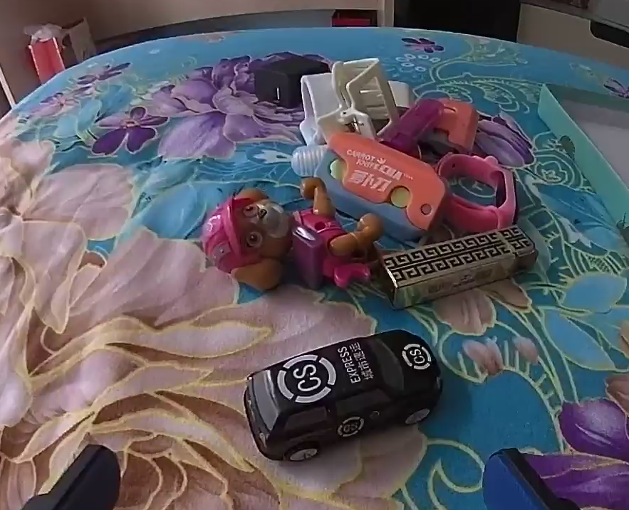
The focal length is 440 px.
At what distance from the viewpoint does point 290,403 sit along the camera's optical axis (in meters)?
0.130

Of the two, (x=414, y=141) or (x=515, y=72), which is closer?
(x=414, y=141)

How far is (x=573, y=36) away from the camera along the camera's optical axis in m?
1.127

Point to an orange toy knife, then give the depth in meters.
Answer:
(387, 181), 0.213 meters

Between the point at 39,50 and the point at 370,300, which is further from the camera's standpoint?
the point at 39,50

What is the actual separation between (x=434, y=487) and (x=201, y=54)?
47.5 centimetres

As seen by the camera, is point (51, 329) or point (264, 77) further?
point (264, 77)

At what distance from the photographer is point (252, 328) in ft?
0.597

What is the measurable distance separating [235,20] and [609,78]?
1.492 metres

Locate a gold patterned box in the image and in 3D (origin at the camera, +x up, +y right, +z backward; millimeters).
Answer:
(458, 266), at (-4, 63, -185)

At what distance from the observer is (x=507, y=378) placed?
157mm

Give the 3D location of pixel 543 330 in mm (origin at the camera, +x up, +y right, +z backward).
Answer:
(-30, 102, -173)

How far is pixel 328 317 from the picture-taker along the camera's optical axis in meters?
0.183

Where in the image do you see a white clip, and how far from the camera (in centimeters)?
(362, 94), 25.2 centimeters

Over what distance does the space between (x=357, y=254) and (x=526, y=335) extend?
0.273ft

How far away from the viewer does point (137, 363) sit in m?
0.171

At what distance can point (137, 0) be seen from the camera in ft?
4.395

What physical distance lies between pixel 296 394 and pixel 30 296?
16.9 centimetres

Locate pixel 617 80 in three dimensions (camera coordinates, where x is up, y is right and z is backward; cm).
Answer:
(22.3, 35.7, -40.1)

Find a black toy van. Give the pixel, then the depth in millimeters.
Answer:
(342, 394), 132 millimeters

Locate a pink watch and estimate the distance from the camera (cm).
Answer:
(483, 190), 25.1 cm

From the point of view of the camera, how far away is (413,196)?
207mm
